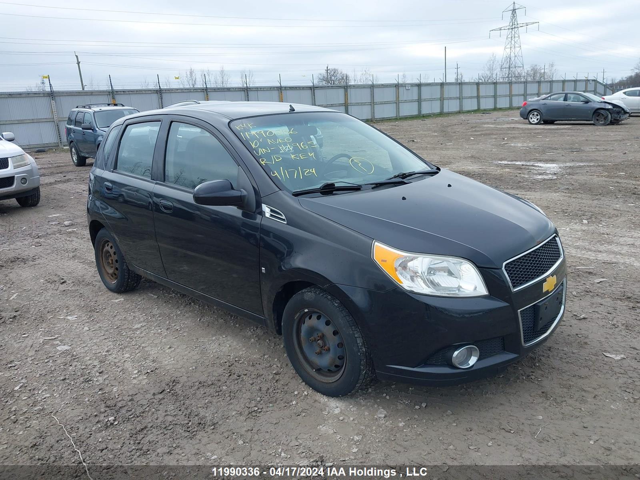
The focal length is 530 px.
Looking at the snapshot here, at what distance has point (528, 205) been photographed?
149 inches

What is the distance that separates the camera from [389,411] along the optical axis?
320cm

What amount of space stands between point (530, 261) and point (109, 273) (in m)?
4.07

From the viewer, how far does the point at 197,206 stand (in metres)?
3.90

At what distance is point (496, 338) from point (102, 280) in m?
4.16

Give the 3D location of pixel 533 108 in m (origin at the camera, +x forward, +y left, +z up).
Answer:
(24.41, -9.77, 6.03)

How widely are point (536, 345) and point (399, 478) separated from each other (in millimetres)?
1175

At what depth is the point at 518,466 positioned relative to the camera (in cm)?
267

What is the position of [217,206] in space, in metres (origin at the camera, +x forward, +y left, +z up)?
(3.69, 0.71, 0.23)

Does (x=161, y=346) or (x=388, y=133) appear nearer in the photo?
(x=161, y=346)

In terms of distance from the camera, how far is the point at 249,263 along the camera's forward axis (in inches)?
141

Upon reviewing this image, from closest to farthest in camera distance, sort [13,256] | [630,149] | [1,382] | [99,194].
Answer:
[1,382], [99,194], [13,256], [630,149]

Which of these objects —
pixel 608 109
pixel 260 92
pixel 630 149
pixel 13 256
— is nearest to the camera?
pixel 13 256

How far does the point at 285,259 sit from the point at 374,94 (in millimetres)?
35807

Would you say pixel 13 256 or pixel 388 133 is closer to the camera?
pixel 13 256

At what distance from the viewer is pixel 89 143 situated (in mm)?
15672

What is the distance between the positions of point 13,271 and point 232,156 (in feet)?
13.6

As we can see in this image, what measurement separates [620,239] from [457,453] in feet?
15.2

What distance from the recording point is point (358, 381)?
313 centimetres

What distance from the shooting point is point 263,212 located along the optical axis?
3471 mm

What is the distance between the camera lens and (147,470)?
2.81 m

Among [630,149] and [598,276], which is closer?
[598,276]

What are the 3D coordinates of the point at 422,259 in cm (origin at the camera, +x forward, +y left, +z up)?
(290, -56, -10)
